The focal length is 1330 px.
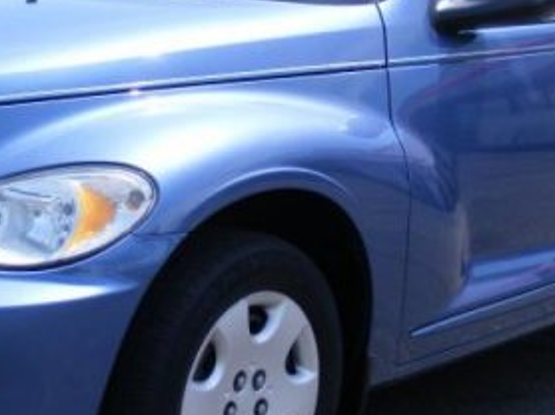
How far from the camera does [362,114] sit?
338cm

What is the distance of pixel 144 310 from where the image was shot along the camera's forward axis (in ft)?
9.25

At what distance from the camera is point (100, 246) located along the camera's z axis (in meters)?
2.69

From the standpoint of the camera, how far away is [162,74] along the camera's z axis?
302cm

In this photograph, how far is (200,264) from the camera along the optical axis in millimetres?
2916

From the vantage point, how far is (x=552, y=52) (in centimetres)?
408

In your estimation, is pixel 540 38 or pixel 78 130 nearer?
pixel 78 130

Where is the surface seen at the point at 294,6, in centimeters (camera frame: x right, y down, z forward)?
(4, -52, 345)

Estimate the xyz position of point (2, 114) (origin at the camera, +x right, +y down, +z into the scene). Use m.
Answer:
(-0.58, -0.20, 2.79)

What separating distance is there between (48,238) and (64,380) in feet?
0.95

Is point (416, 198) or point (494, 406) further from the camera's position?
point (494, 406)

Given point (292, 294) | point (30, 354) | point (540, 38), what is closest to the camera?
point (30, 354)

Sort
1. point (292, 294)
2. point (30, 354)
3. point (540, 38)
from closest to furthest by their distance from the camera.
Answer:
point (30, 354) < point (292, 294) < point (540, 38)

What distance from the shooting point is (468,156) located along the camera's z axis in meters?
3.70

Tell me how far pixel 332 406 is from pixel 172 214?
2.65 feet

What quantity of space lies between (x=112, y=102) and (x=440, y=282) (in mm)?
1160

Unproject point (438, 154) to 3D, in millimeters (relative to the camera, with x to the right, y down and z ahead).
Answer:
(426, -140, 3585)

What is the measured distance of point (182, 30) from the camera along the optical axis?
316 cm

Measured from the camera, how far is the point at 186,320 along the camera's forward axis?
2.82m

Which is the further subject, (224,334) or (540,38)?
(540,38)

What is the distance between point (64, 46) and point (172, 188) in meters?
0.45

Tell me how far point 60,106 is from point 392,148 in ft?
3.13

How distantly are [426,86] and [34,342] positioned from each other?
1.45 m
